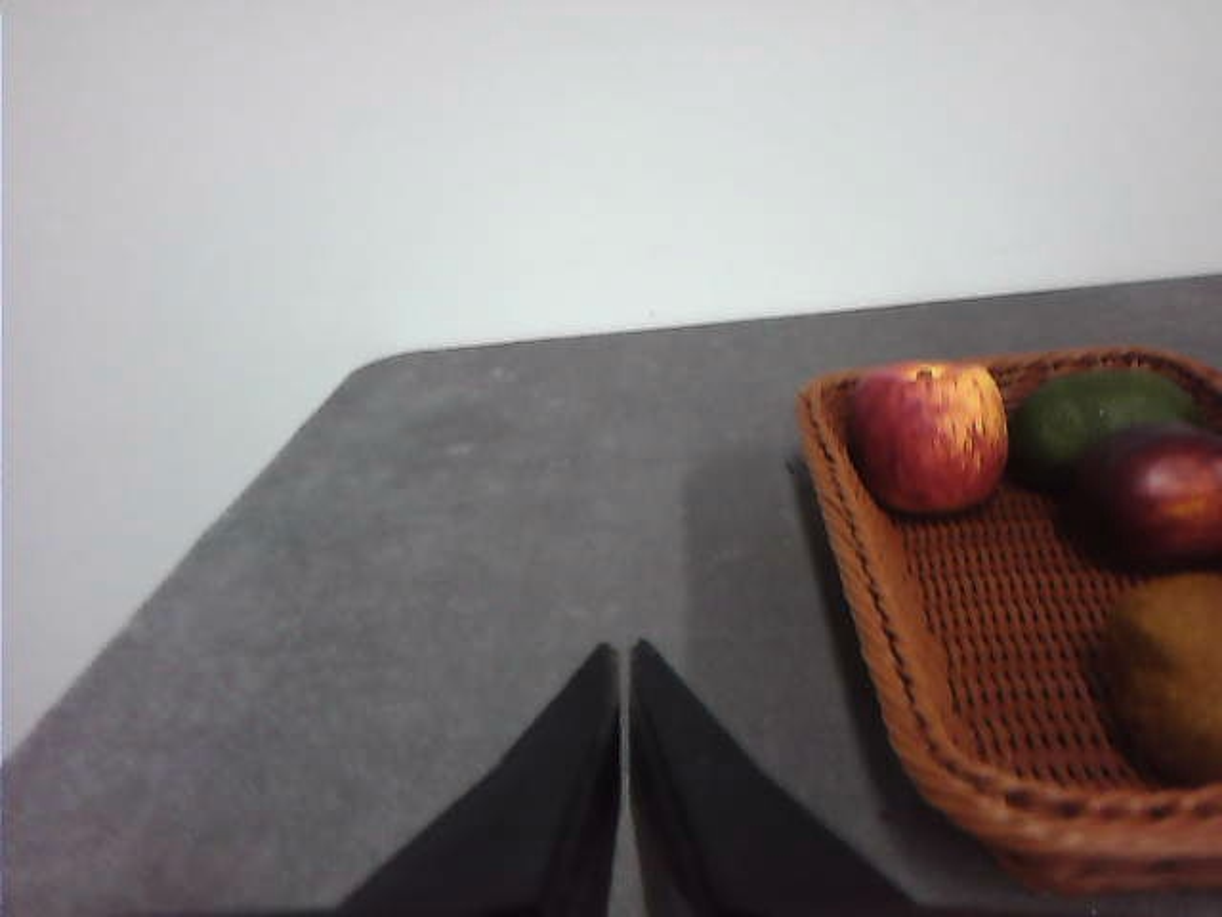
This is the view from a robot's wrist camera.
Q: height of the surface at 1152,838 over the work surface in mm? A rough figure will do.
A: 56
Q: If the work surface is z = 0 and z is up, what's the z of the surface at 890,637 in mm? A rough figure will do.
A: 55
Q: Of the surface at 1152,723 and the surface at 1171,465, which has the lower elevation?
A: surface at 1152,723
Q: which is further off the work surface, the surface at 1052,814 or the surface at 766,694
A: surface at 1052,814
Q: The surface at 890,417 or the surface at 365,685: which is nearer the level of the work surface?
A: surface at 365,685
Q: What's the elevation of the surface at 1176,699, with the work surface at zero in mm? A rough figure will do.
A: 44
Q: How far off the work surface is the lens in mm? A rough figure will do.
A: 238
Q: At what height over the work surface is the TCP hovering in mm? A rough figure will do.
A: 156
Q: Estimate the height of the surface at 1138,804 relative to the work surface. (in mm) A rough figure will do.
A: 60
